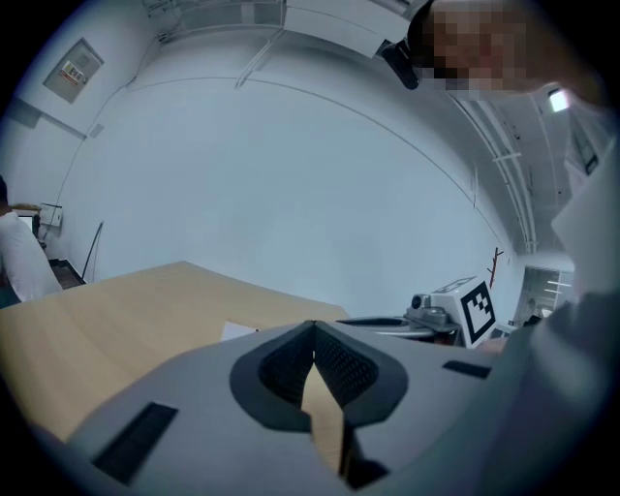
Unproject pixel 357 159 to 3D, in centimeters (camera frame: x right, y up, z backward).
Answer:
(30.0, 56.1, -81.7)

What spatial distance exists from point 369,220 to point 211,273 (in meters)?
0.956

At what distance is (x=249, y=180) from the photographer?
72.8 centimetres

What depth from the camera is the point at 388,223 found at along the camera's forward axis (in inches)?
34.71

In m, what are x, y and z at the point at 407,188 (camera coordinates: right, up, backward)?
(0.692, 0.427, -0.891)

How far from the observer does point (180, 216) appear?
670 millimetres

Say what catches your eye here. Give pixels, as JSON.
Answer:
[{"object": "card", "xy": [238, 331]}]

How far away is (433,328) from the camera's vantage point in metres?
0.115

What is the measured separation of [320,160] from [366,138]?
0.399 meters

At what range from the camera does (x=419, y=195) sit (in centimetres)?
91.5

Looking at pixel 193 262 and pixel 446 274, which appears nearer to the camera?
pixel 193 262

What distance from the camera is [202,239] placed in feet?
2.319

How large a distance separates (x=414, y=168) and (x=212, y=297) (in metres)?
1.463

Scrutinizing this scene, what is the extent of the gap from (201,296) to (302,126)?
3.399ft

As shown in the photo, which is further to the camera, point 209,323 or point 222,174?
point 222,174

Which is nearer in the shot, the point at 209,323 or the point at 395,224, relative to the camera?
the point at 209,323

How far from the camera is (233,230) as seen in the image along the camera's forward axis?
0.735m

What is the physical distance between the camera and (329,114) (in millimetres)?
767
